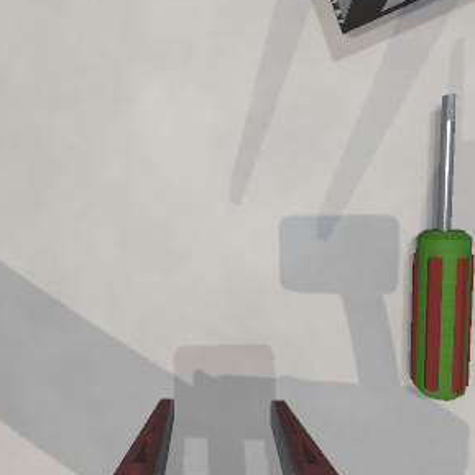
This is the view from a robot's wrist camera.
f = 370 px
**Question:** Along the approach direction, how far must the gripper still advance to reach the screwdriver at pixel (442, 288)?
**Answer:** approx. 0.5 centimetres

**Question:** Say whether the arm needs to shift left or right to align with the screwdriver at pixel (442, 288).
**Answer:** right

